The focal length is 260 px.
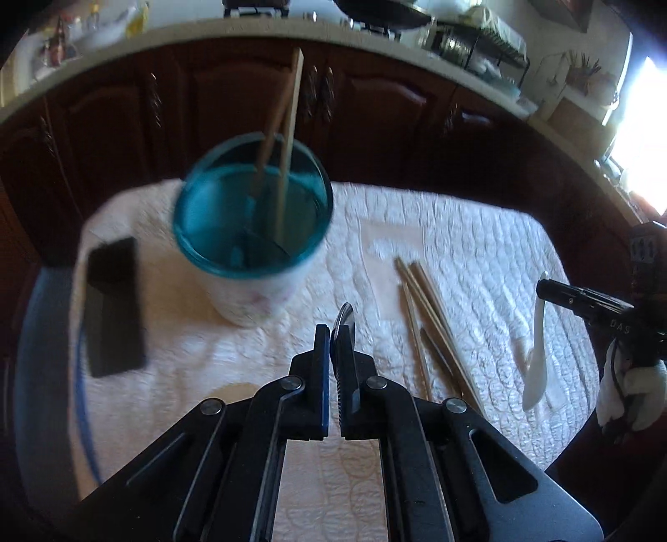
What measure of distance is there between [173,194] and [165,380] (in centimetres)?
21.6

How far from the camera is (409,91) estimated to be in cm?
56.2

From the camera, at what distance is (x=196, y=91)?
44.0cm

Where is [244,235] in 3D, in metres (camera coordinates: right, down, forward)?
(-0.076, -0.033, 0.217)

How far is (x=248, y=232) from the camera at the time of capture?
22.2cm

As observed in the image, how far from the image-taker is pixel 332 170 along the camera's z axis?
74.7 cm

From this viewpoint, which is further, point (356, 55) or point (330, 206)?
point (356, 55)

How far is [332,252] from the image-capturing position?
318mm

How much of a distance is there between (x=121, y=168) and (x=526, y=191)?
4.491 feet

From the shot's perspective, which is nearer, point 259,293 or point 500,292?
point 259,293

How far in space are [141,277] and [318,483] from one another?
27.6cm

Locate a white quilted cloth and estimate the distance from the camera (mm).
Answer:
[479,250], 381 mm

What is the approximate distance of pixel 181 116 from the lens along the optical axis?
18.80 inches

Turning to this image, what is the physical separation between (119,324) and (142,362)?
0.170ft

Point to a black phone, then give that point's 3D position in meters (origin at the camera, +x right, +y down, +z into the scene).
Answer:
[112, 309], at (-0.235, 0.039, 0.203)

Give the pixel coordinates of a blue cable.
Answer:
[81, 396]

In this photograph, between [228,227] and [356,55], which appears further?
[356,55]

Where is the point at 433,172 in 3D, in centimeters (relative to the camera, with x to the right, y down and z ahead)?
(37.1, -36.1, 82.2)

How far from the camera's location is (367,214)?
332 millimetres

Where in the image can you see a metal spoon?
(344, 318)

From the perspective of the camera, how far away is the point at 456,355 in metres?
0.269
